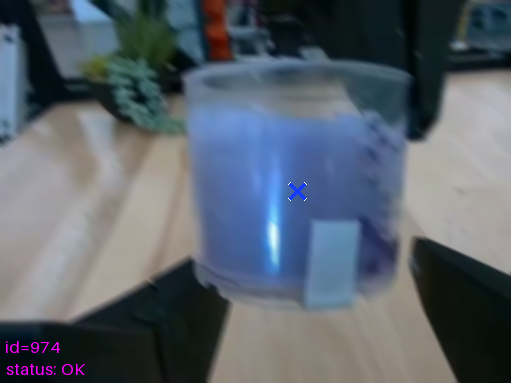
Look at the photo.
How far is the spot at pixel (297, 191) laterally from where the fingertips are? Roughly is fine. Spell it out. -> left one centimetre
